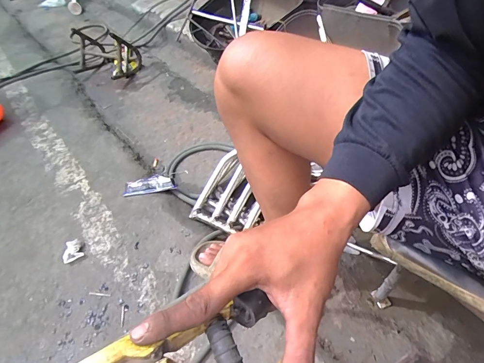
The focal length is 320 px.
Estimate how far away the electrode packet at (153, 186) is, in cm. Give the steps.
Edges: (123, 194), (175, 183)
Actual size ≈ 15.9 cm
Size in the image = sqrt((175 - 123)^2 + (194 - 183)^2) = 53 px
Distance from the camera = focal length * actual size / size in the image = 320 * 15.9 / 53 = 96.0 cm
